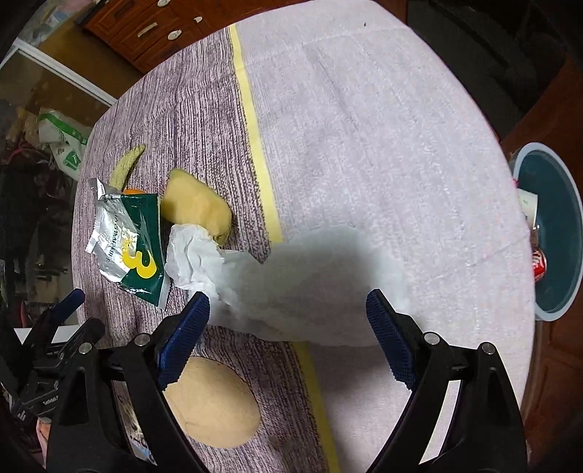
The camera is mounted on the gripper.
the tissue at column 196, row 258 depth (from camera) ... 6 inches
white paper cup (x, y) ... no white paper cup in view
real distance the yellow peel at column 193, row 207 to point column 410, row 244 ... 6 inches
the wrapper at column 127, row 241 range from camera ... 7 inches
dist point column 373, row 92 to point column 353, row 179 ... 3 inches
